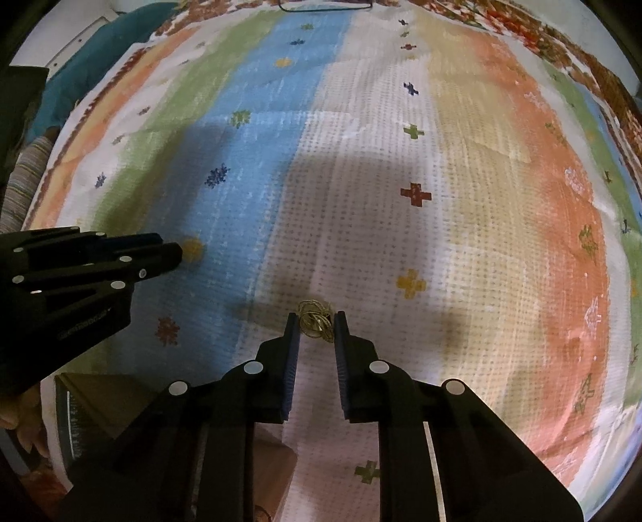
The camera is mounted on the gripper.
Work out how far the point at (281, 303) is from the camera's viewpoint. Measure in centimeters. No need to be exact.
13 centimetres
What's the range from the camera to the point at (178, 154)? Measure in centimeters. No need to be exact.
18 centimetres
For this image, is the point at (381, 196) less than 6 centimetres away from the camera? Answer yes or no.
no
What depth does the camera see the point at (358, 340) at? Measure in centimeters. No need to be exact.
9 centimetres
